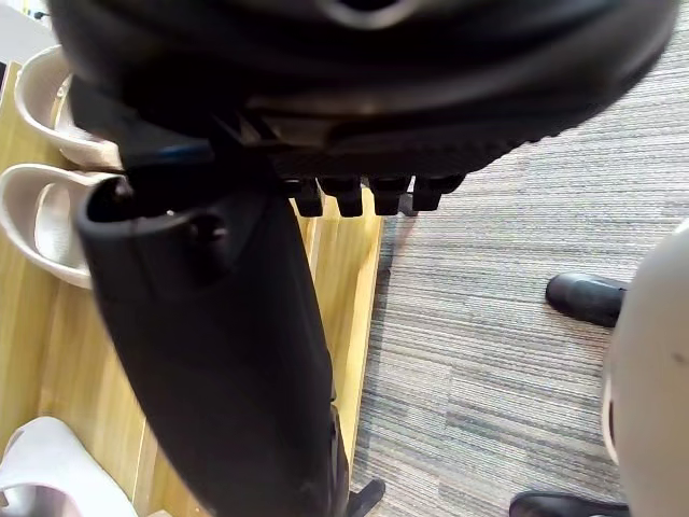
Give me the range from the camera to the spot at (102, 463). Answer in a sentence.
It's roughly 26.9 centimeters from the lens.

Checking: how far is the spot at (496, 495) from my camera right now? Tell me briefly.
Roughly 51.5 centimeters.

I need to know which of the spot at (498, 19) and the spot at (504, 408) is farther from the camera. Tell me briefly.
the spot at (504, 408)

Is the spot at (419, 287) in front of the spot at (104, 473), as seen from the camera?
No

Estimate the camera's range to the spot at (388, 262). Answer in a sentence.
The spot at (388, 262) sits about 66.3 centimeters away.

